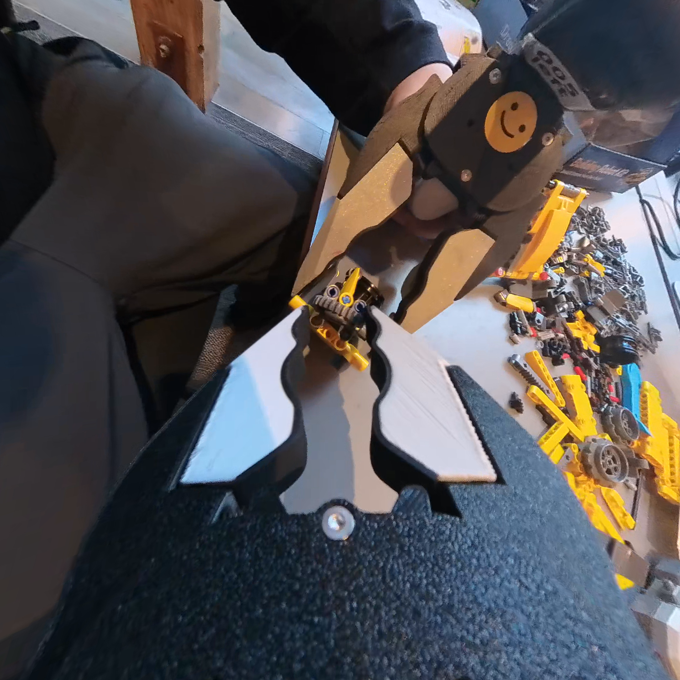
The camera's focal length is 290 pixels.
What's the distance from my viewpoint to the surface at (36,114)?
23.7 centimeters.
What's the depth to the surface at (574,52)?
9.5 centimeters.
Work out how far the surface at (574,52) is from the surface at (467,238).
7.8 centimeters.
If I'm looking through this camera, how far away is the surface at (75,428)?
19.5 centimeters.
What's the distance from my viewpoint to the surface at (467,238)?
16.4 centimeters.
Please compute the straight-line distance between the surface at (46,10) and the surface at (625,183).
161.4 centimeters.
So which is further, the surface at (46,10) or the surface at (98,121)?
The surface at (46,10).
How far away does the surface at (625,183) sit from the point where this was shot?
45.2 centimeters.
